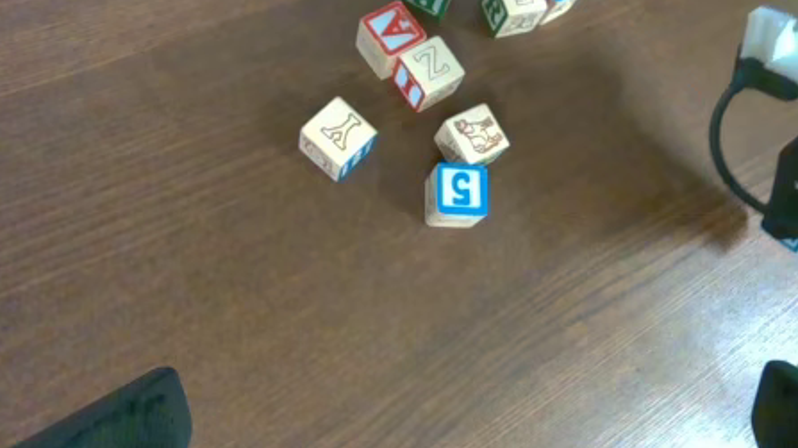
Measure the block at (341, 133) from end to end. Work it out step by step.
True span ≈ 3.8 cm
Endpoints: (314, 163), (359, 114)
Apparent span = √((359 − 314)² + (163 − 114)²) = 67 px
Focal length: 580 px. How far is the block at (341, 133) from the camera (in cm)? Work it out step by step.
Distance = focal length × true span / apparent span = 580 × 3.8 / 67 = 32.9 cm
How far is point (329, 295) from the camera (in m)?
0.323
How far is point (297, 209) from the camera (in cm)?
33.2
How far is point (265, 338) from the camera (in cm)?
30.8
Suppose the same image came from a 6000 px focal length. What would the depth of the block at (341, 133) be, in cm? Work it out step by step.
Distance = focal length × true span / apparent span = 6000 × 3.8 / 67 = 340.3 cm
